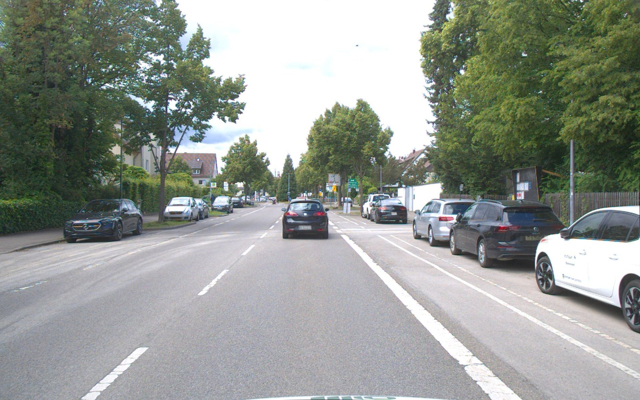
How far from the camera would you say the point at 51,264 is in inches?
512

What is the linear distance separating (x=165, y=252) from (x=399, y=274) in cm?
759

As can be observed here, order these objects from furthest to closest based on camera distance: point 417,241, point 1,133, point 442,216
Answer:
point 1,133 → point 417,241 → point 442,216

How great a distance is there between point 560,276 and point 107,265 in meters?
9.72

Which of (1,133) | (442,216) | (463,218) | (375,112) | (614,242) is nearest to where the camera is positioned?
(614,242)

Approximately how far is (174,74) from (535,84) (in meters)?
17.3

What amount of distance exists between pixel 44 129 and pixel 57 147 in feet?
7.82

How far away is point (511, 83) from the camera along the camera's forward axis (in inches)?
772

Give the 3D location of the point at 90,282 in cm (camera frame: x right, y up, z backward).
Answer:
(-437, -151, -1002)

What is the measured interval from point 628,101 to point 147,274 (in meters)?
12.9

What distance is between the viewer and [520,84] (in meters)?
19.7

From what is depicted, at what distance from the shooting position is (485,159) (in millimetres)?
28161

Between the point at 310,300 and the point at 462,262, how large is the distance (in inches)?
238

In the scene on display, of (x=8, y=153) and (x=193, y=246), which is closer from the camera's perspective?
(x=193, y=246)

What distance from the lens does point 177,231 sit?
84.0ft

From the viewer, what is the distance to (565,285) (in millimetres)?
8406

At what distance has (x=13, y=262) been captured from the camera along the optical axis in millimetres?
13698

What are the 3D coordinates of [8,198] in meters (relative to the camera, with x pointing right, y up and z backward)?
(-13.74, -0.07, -23.34)

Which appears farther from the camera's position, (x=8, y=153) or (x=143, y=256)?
(x=8, y=153)

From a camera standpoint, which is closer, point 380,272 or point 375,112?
point 380,272

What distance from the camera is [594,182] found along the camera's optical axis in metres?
17.0

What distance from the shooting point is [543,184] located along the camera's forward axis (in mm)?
20377

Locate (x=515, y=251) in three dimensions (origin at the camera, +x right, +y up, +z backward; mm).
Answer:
(3994, -1094, -11326)
